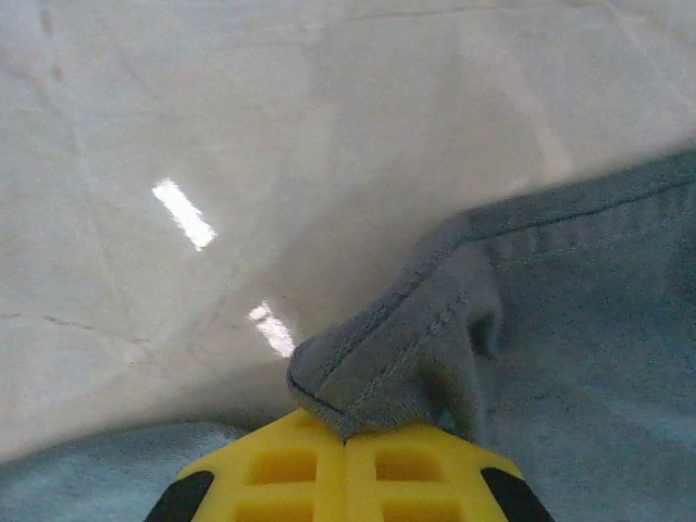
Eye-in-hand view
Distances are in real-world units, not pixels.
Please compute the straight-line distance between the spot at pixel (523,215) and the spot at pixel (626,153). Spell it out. two centimetres
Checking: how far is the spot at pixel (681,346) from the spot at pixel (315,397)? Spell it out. nine centimetres
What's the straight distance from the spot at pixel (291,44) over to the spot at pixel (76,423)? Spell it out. twelve centimetres
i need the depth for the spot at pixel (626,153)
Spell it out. eight centimetres
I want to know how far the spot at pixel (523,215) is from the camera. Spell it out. nine centimetres
